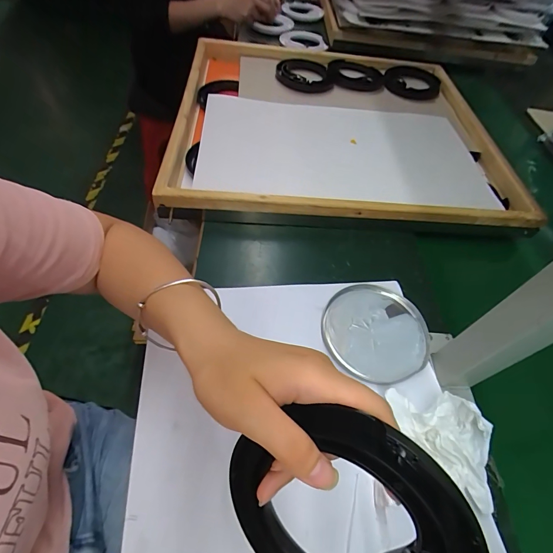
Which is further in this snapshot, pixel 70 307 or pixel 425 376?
pixel 70 307

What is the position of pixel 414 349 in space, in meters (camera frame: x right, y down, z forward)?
(0.168, 0.089, 0.408)

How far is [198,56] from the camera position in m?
0.786

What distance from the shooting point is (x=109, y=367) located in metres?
1.101

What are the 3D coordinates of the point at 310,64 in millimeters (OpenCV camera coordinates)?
(83, -511, 806)

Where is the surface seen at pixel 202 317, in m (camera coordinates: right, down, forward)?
(-0.052, 0.029, 0.235)

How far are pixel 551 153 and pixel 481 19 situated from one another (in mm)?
363

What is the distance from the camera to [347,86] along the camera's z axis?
784 millimetres

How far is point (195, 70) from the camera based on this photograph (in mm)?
711

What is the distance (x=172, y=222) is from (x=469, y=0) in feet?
2.801

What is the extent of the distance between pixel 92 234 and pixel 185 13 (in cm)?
101.6

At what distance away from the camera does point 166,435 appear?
1.069ft

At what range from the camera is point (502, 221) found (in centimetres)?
51.7

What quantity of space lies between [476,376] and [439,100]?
661 millimetres

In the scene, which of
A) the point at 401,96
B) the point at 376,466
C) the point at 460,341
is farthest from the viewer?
the point at 401,96

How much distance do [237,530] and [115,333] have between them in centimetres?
102.1

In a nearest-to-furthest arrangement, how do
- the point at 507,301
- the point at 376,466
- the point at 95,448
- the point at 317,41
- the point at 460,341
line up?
the point at 376,466 < the point at 507,301 < the point at 460,341 < the point at 95,448 < the point at 317,41

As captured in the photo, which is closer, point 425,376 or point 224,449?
point 224,449

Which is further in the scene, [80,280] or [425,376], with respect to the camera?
[425,376]

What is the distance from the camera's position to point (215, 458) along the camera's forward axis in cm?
31.6

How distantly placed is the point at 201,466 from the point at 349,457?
0.204 metres

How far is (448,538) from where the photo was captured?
0.148 metres

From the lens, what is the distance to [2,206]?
237mm
